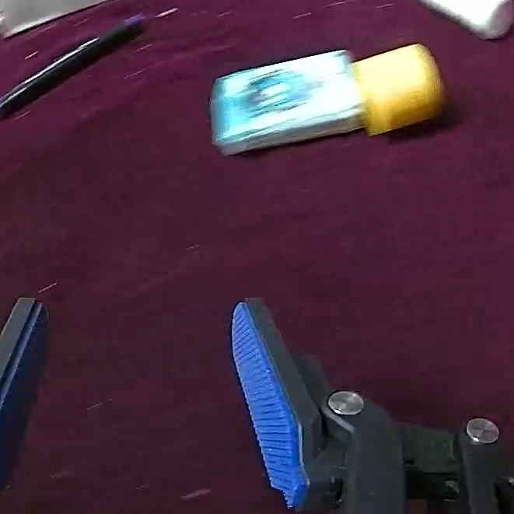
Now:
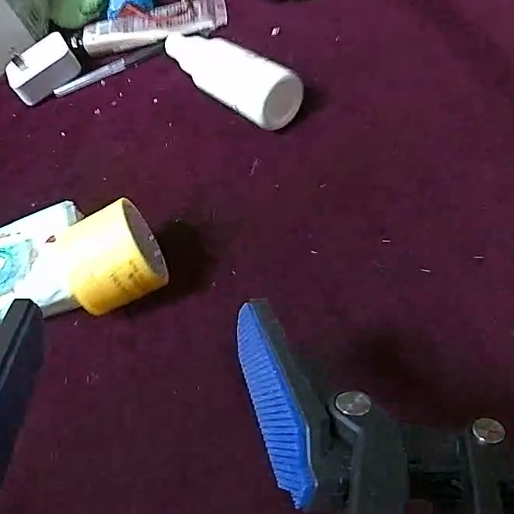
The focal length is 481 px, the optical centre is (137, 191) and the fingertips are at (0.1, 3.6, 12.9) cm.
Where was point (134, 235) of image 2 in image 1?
[428, 70]
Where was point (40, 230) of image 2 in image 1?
[316, 68]
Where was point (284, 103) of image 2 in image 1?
[502, 20]
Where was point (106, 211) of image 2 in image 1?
[396, 52]
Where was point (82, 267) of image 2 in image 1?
[376, 88]
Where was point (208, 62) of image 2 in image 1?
out of view
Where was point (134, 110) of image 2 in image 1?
[367, 7]
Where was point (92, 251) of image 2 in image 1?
[384, 78]
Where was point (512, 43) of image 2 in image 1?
out of view
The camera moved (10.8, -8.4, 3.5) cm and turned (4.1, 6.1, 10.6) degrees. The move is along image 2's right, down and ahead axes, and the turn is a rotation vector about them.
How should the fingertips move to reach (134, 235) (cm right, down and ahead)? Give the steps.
Match in image 1: (428, 70)
Lens distortion: too large to triangulate
Estimated depth ≈ 18.1 cm
Right of the camera = (x - centre x) * depth / focal length = (134 - 137) * 18.1 / 481 = -0.1 cm
Down from the camera = (y - centre y) * depth / focal length = (235 - 191) * 18.1 / 481 = 1.7 cm
Offset = (right, down, depth) - fingertips = (-0.1, 1.7, 18.1) - (0.1, 3.6, 12.9) = (-0.2, -1.9, 5.2) cm
Would the fingertips close on that exact spot? no
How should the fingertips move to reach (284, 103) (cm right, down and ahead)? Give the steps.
Match in image 1: (502, 20)
Lens distortion: too large to triangulate
Estimated depth ≈ 21.2 cm
Right of the camera ≈ 6.8 cm
Down from the camera ≈ -4.1 cm
Offset = (right, down, depth) - fingertips = (6.8, -4.1, 21.2) - (0.1, 3.6, 12.9) = (6.7, -7.7, 8.3) cm
Would the fingertips close on that exact spot? no
